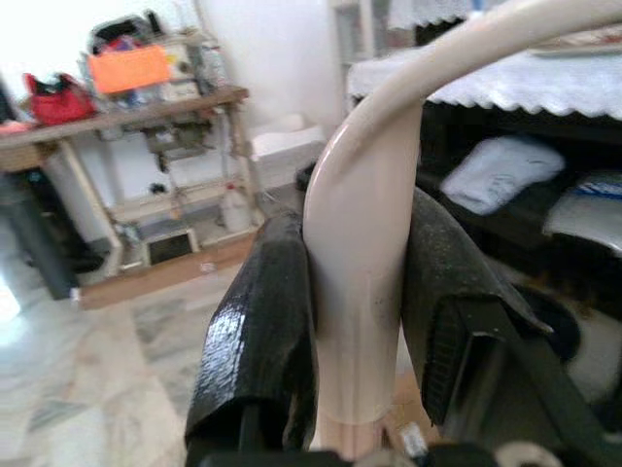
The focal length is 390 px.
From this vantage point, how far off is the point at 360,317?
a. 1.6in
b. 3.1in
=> b
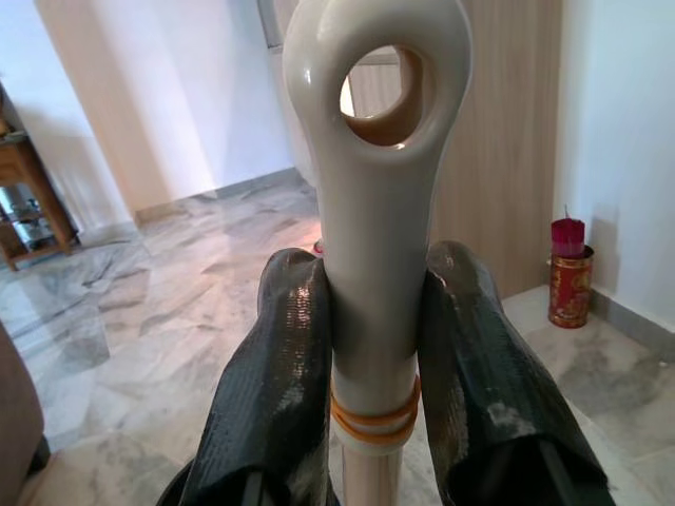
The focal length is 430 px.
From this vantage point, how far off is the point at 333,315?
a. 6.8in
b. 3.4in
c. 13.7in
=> b
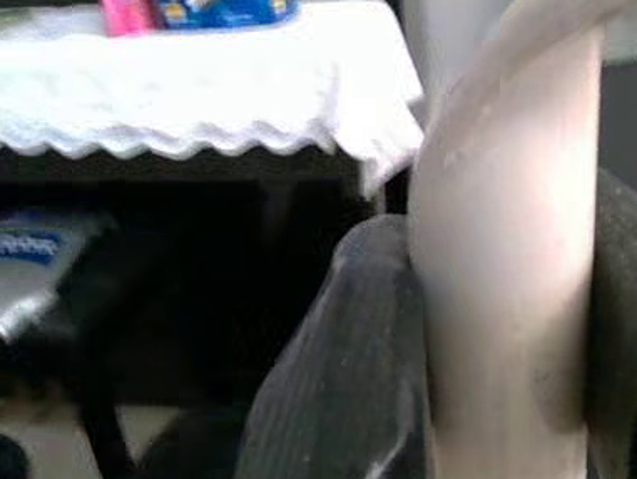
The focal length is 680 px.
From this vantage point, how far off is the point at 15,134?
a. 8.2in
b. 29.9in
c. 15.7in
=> b
